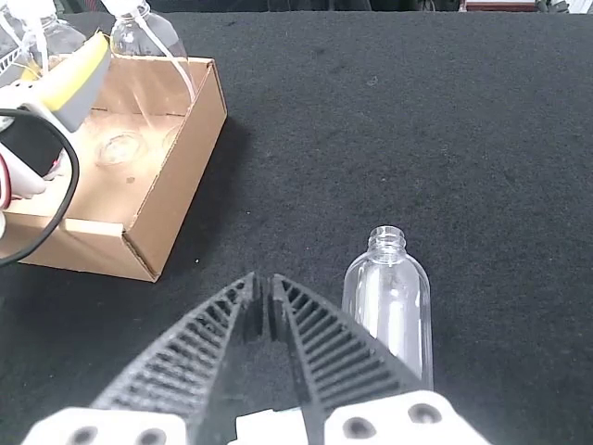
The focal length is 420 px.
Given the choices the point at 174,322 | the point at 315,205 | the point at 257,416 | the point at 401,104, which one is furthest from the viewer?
the point at 401,104

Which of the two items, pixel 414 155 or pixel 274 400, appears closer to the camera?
pixel 274 400

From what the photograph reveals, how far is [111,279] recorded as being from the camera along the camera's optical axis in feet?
0.820

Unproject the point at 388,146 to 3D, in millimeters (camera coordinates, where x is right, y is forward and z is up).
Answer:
(67, 287, 49)

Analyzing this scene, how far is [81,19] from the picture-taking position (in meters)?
0.427

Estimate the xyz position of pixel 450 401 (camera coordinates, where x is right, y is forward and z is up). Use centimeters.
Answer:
(7.4, 19.4, -8.5)

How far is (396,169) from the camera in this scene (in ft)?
0.901

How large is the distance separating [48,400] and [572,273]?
11.03 inches

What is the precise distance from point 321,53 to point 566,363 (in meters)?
0.279

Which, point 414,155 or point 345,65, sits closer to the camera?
point 414,155

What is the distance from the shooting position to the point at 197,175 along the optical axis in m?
0.284

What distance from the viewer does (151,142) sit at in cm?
31.2

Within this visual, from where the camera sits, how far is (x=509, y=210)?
24.9 centimetres

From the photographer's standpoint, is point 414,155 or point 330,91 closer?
point 414,155

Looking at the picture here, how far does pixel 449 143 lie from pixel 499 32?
0.134 m

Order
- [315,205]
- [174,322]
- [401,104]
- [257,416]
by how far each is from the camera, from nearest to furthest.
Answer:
[257,416] < [174,322] < [315,205] < [401,104]

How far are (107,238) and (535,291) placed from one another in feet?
0.734

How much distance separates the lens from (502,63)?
32.2 cm

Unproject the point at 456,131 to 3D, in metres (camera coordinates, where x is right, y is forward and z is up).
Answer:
(0.113, 0.288, 0.059)

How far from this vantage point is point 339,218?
0.845 feet

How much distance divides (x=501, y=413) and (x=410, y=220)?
0.109 meters

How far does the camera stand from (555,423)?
185mm

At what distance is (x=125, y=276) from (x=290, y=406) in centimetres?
12.2
